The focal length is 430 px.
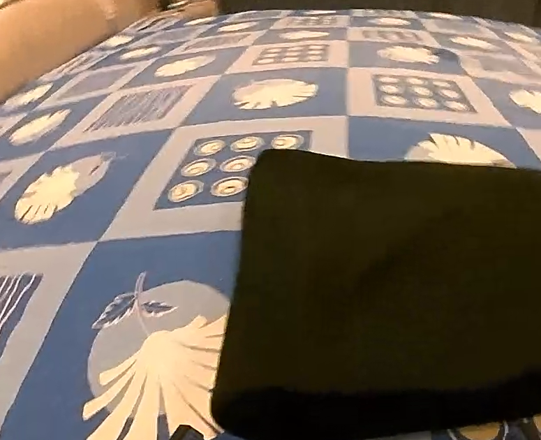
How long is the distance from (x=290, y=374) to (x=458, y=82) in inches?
25.24

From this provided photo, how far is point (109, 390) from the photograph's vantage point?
233 millimetres

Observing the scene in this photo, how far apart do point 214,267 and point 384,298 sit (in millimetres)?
144

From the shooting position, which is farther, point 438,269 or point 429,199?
point 429,199

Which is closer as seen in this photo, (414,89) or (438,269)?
(438,269)

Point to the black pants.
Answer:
(442, 286)

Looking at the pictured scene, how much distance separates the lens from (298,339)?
0.631 ft

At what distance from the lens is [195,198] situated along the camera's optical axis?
0.40 m

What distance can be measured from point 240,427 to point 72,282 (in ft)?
0.71

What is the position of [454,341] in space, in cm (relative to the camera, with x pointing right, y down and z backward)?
(8.5, 5.5, -18.1)

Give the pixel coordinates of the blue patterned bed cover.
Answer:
(23,238)

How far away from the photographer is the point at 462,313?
0.19 meters

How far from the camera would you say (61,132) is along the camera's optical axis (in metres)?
0.65

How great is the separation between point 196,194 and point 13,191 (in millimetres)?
292

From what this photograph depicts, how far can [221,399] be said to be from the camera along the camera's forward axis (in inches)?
6.79

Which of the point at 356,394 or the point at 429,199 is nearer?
the point at 356,394

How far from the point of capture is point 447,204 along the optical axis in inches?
10.26

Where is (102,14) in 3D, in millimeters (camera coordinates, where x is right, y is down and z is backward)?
(-623, -763, -1345)

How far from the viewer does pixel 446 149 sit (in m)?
0.44
